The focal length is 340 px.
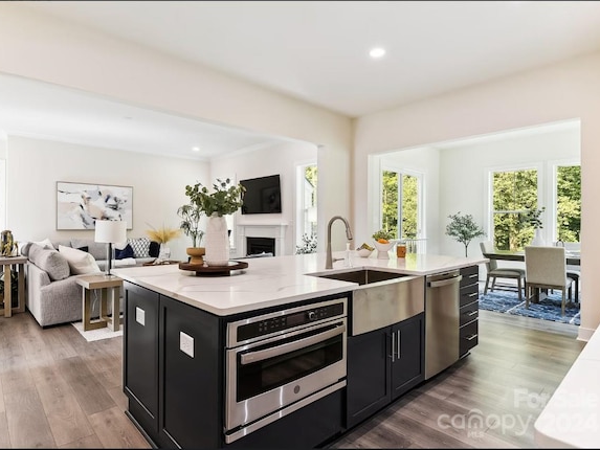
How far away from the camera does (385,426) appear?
182 centimetres

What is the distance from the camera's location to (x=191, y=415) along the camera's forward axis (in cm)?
142

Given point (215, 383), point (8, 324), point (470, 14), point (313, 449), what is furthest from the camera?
point (8, 324)

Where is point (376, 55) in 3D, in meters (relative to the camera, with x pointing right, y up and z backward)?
(0.29, 0.66, -1.32)

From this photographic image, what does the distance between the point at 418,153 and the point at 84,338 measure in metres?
6.36

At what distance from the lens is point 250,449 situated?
4.61 feet

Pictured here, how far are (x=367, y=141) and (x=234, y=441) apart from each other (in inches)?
171

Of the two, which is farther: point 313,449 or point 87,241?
point 87,241

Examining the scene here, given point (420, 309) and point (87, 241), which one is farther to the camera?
point (87, 241)

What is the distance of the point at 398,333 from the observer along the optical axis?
2116 millimetres

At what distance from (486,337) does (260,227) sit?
14.8 feet

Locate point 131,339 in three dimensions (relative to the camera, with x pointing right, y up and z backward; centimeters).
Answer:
(-98, -67, -193)

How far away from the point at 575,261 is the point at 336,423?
4.36 m

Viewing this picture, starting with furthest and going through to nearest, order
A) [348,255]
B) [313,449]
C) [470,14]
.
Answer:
[348,255], [313,449], [470,14]

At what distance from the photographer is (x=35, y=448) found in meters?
0.42

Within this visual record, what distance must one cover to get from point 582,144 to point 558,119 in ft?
1.09

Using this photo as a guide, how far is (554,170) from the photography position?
6000 mm

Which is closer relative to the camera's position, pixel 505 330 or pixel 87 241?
pixel 505 330

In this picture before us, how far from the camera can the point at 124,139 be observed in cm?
619

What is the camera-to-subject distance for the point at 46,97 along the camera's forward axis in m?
4.04

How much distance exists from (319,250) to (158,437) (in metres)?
3.52

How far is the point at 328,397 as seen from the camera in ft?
5.52

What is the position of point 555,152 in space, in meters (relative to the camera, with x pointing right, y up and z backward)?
(4.39, 1.25, -6.01)
